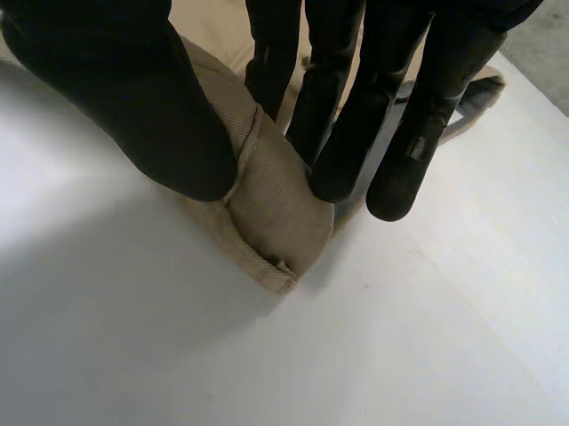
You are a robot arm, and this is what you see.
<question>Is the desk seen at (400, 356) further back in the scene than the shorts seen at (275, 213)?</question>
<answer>yes</answer>
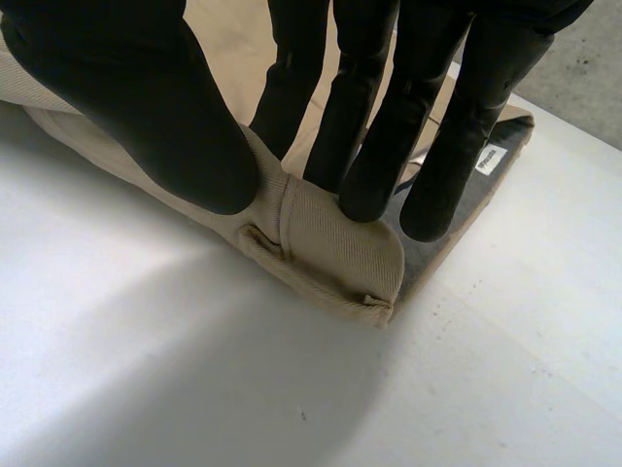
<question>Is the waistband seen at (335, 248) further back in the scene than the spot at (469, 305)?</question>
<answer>no</answer>
